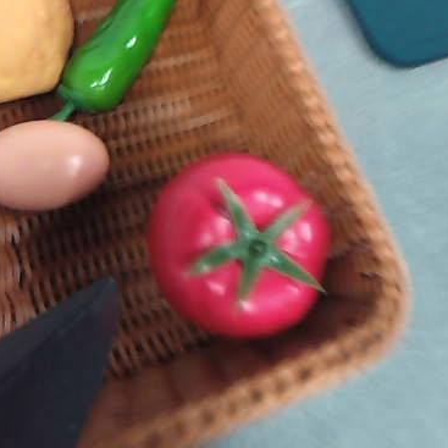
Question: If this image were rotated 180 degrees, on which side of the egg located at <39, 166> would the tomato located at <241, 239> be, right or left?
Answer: left

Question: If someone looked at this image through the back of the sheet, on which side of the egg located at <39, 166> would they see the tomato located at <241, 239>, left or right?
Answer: left

